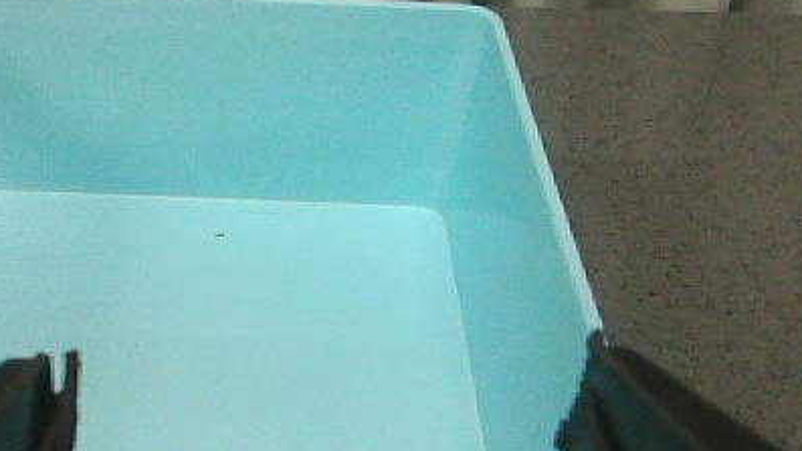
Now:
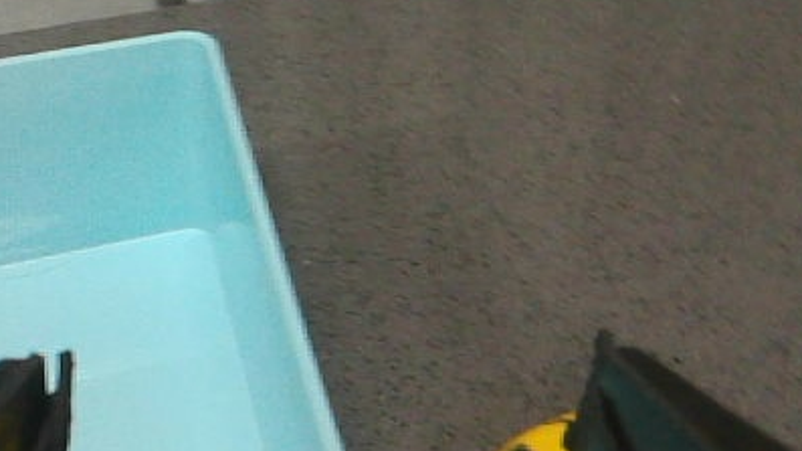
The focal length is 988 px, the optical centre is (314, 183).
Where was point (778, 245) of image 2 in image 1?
out of view
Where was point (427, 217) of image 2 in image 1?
[668, 252]
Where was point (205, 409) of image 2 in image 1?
[422, 380]
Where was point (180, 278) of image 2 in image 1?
[409, 252]
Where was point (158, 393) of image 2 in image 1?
[377, 354]
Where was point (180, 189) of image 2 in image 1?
[425, 166]
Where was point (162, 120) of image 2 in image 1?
[429, 92]
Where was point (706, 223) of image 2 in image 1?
out of view
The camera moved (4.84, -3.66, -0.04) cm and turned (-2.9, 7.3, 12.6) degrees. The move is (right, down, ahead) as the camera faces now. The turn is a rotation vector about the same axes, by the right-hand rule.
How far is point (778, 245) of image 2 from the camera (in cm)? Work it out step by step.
In image 1: out of view, so can't triangulate
Estimated depth ≈ 43.8 cm
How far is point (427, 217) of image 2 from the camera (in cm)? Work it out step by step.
In image 1: (668, 252)
Lens distortion: small
With the camera's turn undone = (668, 252) rotated by (2.9, -7.3, -12.6) degrees = (533, 138)
Shift in x = 533 − 427 = 106 px
Pixels from centre = 533 − 314 = 219 px
Depth = (focal length × move right − pixels from centre × move ahead) / shift = (988 × 4.84 − 219 × (-0.04)) / 106 = (4781.92 − (-8.76)) / 106 = 4790.68 / 106 = 45.2 cm
